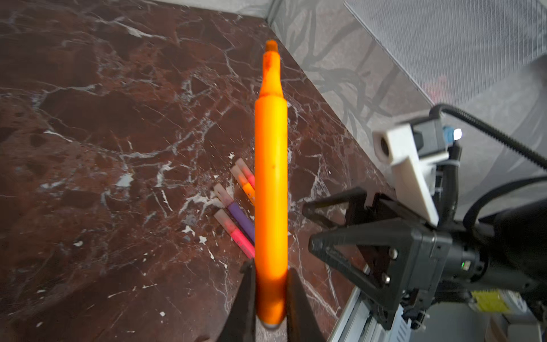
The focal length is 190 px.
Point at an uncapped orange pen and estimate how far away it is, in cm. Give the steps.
Pixel: (270, 177)
Edges: (255, 184), (288, 184)
Size in the image = 288 - 255 = 33 px
Actual size ~ 1.4 cm
Depth = focal length * actual size / size in the image = 190 * 1.4 / 33 = 8.1 cm
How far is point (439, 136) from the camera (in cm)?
15.9
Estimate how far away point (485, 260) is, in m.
0.170
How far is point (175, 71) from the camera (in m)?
0.374
